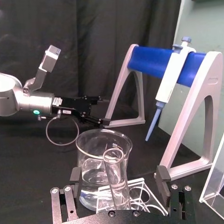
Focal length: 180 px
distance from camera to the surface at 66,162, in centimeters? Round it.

about 44 cm

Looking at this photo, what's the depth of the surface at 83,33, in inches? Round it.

about 33 in

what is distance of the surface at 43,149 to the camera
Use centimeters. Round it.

about 48 cm

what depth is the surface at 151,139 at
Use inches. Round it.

about 24 in

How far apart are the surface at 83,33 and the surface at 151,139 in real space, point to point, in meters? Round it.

about 0.57 m

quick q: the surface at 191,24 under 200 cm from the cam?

yes

